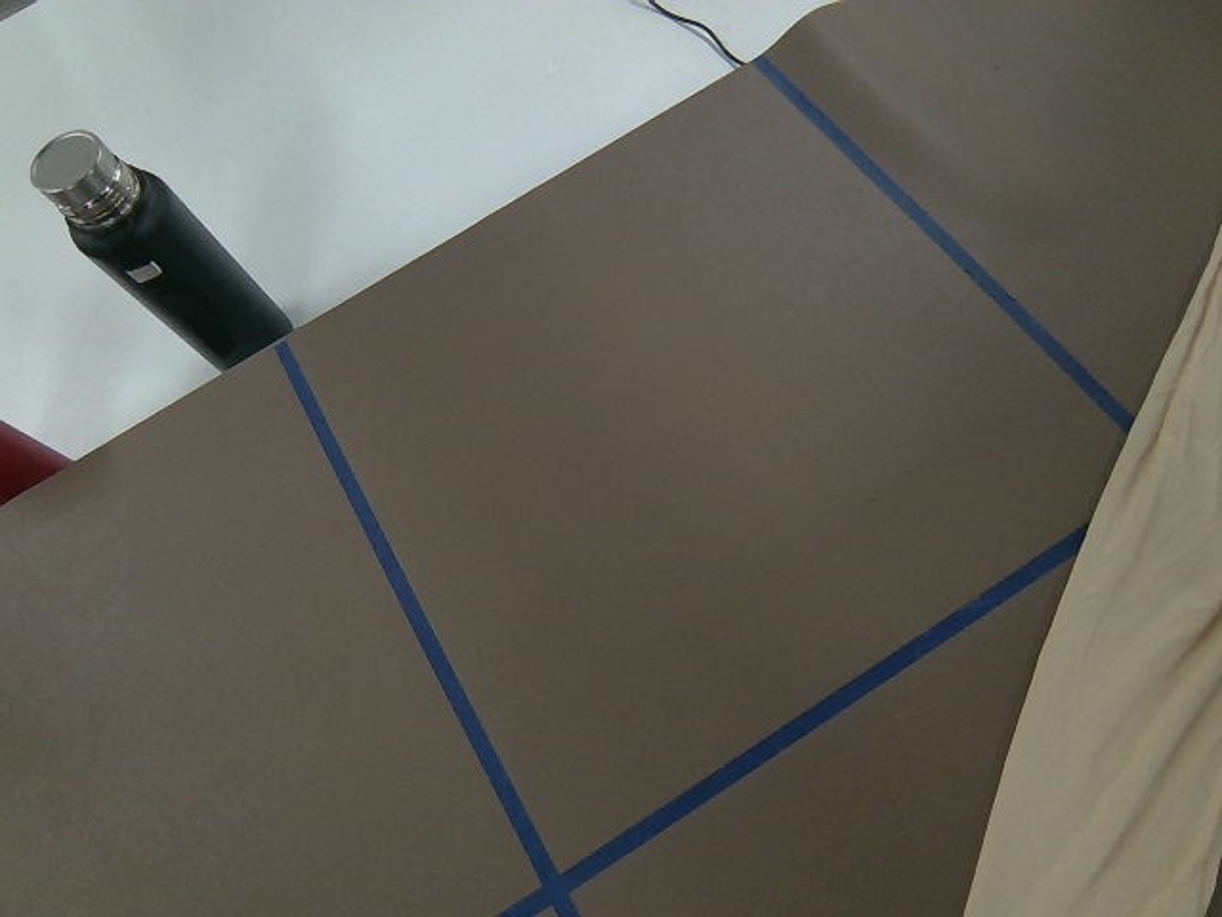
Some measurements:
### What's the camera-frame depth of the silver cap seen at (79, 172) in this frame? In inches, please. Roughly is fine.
22

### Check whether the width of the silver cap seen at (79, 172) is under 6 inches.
yep

